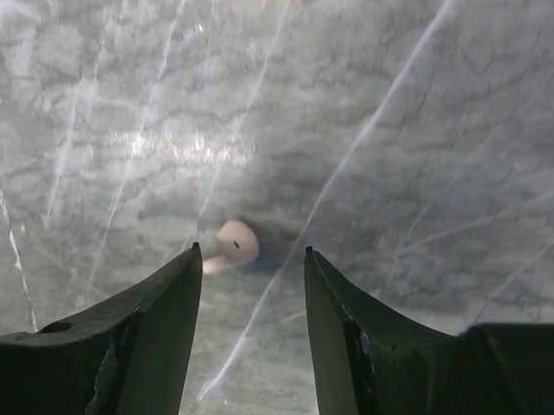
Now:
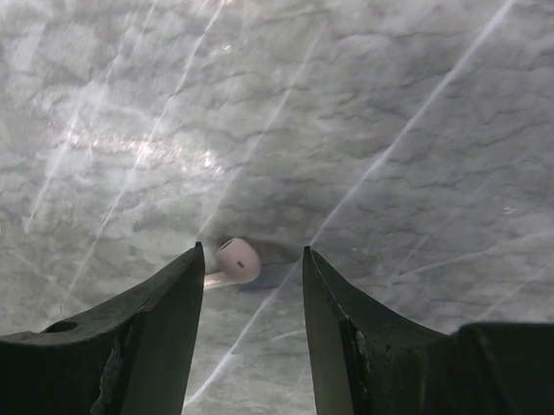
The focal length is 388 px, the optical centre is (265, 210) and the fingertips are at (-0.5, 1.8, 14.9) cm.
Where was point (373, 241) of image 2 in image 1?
[372, 213]
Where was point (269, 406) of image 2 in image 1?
[289, 389]
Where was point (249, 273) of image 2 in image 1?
[248, 254]
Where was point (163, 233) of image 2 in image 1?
[166, 220]
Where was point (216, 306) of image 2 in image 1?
[224, 289]
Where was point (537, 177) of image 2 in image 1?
[547, 127]
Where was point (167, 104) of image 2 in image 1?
[152, 92]
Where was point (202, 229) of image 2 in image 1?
[201, 213]
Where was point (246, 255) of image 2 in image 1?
[245, 236]
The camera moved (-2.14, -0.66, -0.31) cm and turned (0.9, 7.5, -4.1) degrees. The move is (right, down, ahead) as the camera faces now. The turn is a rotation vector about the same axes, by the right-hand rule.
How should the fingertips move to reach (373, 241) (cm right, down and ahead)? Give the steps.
In image 1: (372, 213)
Lens distortion: small
Without the rotation = (372, 213) rotated by (-0.9, -7.5, 4.1) degrees = (318, 225)
Shift in x = 318 - 373 = -55 px
Pixels from centre = 318 - 265 = 53 px
Depth = (focal length * move right - pixels from centre * move ahead) / shift = (388 * (-2.14) - 53 * (-0.31)) / (-55) = (-830.32 - (-16.43)) / (-55) = -813.89 / (-55) = 14.8 cm
Right of the camera = (x - centre x) * depth / focal length = (373 - 265) * 14.8 / 388 = 4.1 cm
Down from the camera = (y - centre y) * depth / focal length = (241 - 210) * 14.8 / 388 = 1.2 cm
From the fingertips = (right, down, depth) - fingertips = (4.1, 1.2, 14.8) - (-0.5, 1.8, 14.9) = (4.6, -0.6, -0.1) cm
Between the fingers? maybe
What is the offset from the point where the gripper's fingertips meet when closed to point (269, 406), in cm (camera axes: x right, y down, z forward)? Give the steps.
In image 1: (289, 389)
Lens distortion: small
Without the rotation = (289, 389) rotated by (-0.9, -7.5, 4.1) degrees = (225, 396)
Shift in x = 225 - 269 = -44 px
Pixels from centre = 225 - 265 = -40 px
Depth = (focal length * move right - pixels from centre * move ahead) / shift = (388 * (-2.14) - (-40) * (-0.31)) / (-44) = (-830.32 - 12.4) / (-44) = -842.72 / (-44) = 19.2 cm
Right of the camera ~ 0.2 cm
Down from the camera ~ 9.9 cm
From the fingertips = (right, down, depth) - fingertips = (0.2, 9.9, 19.2) - (-0.5, 1.8, 14.9) = (0.7, 8.1, 4.3) cm
Between the fingers? no
